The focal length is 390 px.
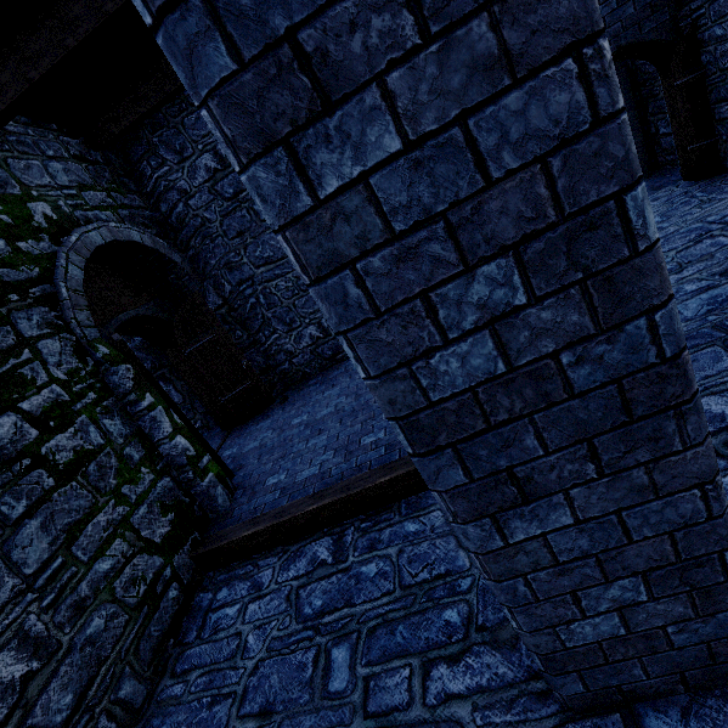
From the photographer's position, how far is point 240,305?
7.75 metres

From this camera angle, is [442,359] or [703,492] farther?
[703,492]

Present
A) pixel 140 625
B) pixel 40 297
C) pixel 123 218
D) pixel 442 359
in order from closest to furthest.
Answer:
pixel 442 359, pixel 140 625, pixel 40 297, pixel 123 218

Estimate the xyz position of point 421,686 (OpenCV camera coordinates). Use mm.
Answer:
(376, 2120, 2574)

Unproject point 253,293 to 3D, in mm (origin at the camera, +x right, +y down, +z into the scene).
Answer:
(-2177, -1384, 7645)

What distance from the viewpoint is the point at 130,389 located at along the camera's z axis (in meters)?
4.75

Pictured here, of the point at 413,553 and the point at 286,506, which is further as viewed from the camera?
the point at 286,506

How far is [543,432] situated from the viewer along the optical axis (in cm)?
139

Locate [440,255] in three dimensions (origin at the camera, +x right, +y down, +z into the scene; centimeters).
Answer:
(23, -32, 116)

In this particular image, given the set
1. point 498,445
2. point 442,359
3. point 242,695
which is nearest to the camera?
point 442,359

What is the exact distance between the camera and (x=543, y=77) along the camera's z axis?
0.97 metres

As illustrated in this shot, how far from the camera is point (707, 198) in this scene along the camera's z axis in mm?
6615

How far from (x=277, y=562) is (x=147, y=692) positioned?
153 cm

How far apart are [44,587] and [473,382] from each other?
4076 mm

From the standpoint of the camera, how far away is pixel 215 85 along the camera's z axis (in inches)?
40.1

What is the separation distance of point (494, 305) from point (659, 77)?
390 inches

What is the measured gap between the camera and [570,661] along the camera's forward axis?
190 centimetres

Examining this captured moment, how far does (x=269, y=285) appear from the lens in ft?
24.8

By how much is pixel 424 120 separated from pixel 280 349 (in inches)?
289

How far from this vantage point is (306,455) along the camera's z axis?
5.43m

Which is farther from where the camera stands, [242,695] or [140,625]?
[140,625]

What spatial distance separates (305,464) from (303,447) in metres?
0.49

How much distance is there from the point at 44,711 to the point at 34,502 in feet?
5.18
